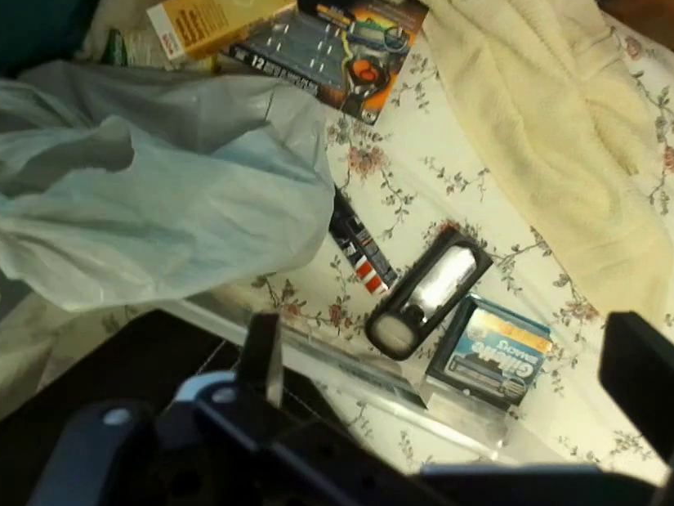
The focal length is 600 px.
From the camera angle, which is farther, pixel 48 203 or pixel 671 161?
pixel 671 161

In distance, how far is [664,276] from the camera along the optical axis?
2.005ft

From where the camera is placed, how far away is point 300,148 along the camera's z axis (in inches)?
22.70

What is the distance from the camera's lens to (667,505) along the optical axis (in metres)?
0.08

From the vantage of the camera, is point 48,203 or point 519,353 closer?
point 48,203

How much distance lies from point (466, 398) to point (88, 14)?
1.781 feet

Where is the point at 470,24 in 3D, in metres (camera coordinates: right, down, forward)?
(0.128, -0.219, 0.579)

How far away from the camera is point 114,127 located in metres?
0.45

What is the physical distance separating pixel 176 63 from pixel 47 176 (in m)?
0.19

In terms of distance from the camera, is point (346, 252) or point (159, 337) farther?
point (346, 252)

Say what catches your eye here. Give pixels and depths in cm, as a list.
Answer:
- Gillette box [496,352]: 62.9 cm
- black holder [431,291]: 63.3 cm

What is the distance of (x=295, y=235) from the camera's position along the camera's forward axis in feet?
1.63

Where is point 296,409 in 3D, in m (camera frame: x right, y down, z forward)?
(-0.040, 0.154, 0.586)

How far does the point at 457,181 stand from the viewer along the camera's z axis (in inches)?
24.86

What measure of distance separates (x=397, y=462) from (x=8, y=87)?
532mm

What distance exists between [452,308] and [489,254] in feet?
0.23

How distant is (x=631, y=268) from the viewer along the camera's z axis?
2.008 feet

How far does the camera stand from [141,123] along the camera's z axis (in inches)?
21.07
